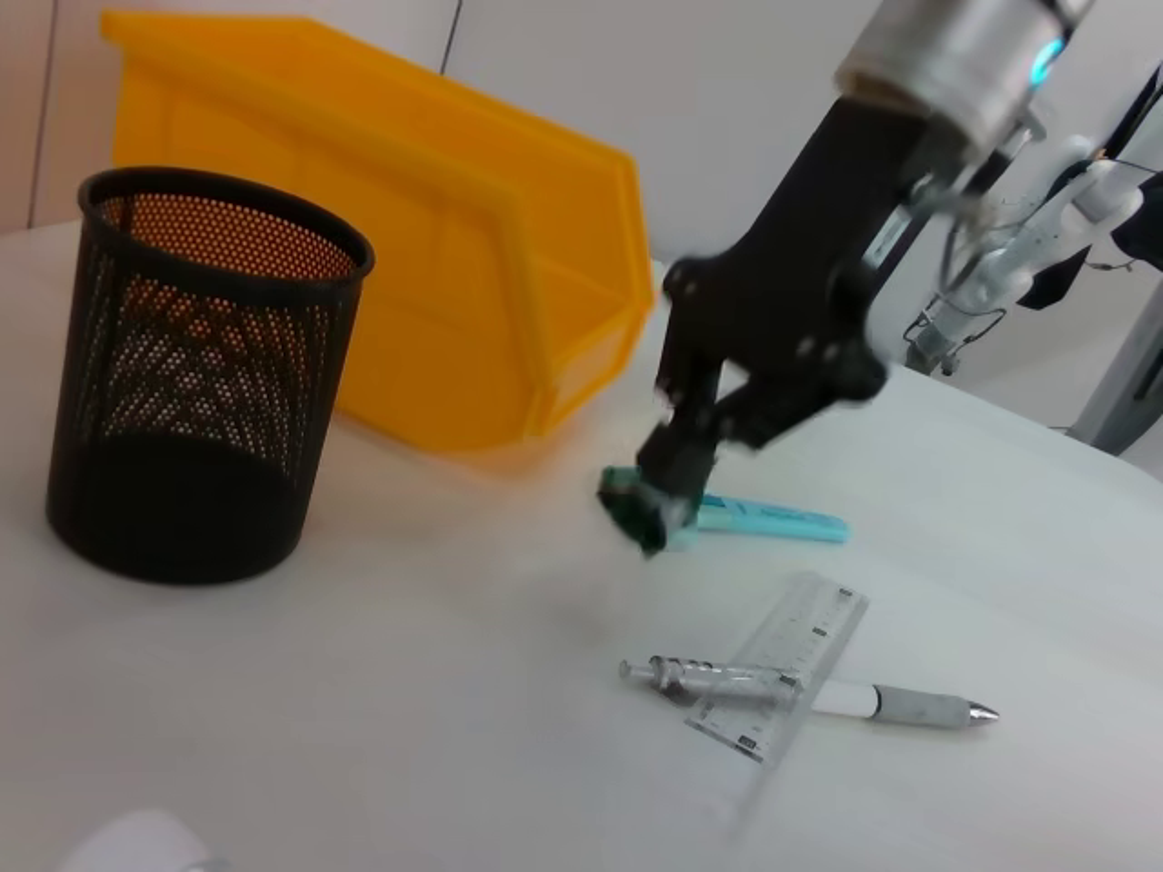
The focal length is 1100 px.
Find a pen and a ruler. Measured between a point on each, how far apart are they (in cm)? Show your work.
Pen: pixel (680, 680), depth ≈ 35.9 cm
Ruler: pixel (802, 640), depth ≈ 40.8 cm
Difference across the image ≈ 5.0 cm
Depth difference = 40.8 - 35.9 = 4.9 cm
Straight-line distance = sqrt(difference across the image^2 + depth difference^2) = sqrt(5.0^2 + 4.9^2) = 7.0 cm
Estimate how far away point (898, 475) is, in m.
0.60
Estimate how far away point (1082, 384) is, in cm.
261.3
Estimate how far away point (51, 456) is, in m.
0.34
